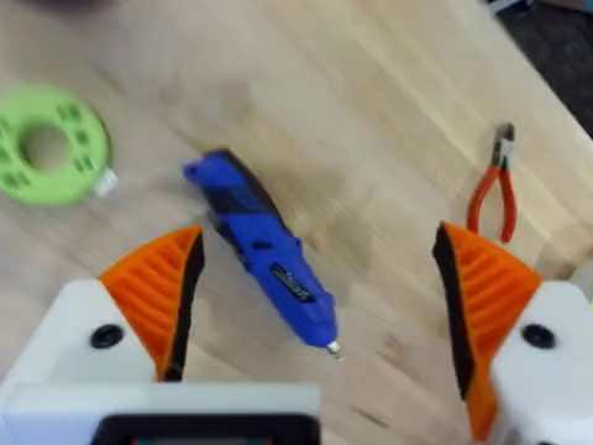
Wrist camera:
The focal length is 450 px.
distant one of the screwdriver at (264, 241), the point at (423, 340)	the point at (423, 340)
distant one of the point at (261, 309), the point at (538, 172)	the point at (538, 172)
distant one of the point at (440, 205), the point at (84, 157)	the point at (440, 205)
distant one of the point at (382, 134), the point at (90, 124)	the point at (382, 134)
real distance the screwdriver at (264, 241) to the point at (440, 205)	0.209 meters
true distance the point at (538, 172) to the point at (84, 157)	0.478 meters
